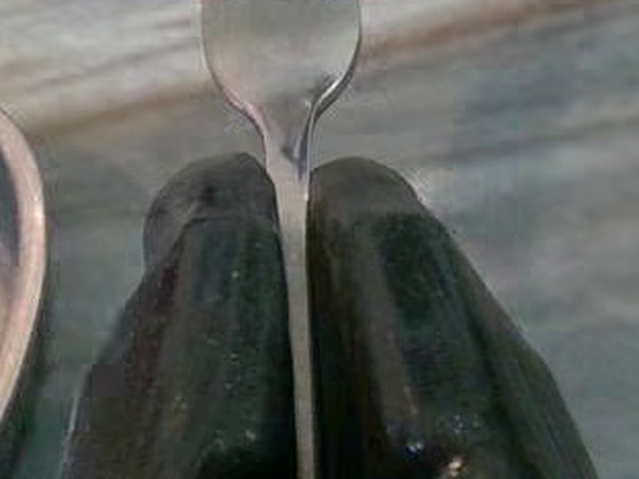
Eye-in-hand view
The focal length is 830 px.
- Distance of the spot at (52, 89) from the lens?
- 0.213 meters, roughly.
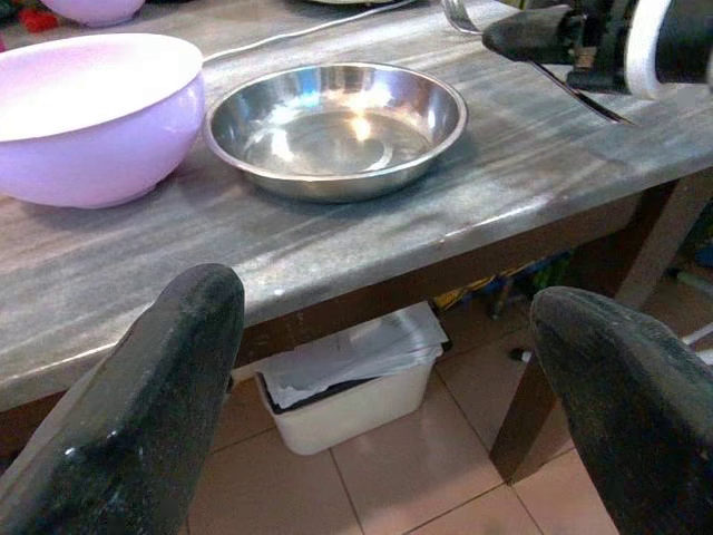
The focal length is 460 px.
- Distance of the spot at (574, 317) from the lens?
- 0.086 meters, roughly.
